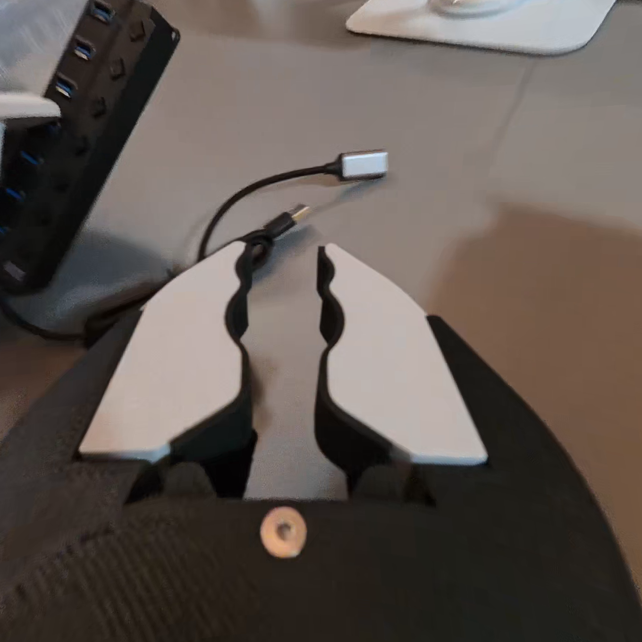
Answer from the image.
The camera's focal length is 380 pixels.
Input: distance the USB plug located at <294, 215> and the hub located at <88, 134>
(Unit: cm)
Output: roughly 12.5 centimeters
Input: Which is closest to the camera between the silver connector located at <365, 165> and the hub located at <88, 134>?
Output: It's the hub.
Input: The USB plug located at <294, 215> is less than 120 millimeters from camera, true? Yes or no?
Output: No
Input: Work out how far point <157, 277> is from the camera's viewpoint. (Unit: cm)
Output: I'd estimate 24.4 centimeters.
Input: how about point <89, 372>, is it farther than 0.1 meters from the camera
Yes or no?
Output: No
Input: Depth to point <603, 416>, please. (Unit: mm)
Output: Roughly 178 millimeters.
